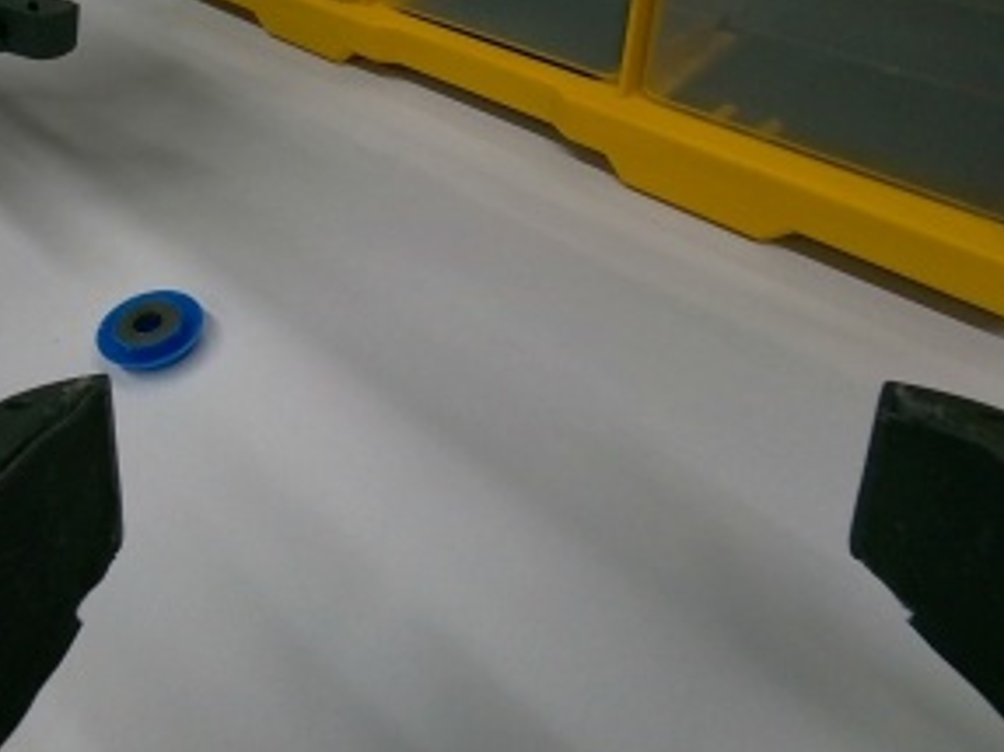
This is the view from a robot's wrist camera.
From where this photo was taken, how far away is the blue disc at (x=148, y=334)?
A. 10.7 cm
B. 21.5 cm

B.

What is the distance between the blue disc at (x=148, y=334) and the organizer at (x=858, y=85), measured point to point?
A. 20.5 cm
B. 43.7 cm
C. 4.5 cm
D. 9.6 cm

A.

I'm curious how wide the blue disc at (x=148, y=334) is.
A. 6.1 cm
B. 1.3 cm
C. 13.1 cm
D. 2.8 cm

D.

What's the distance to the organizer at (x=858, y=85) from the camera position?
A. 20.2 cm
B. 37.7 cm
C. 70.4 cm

A.

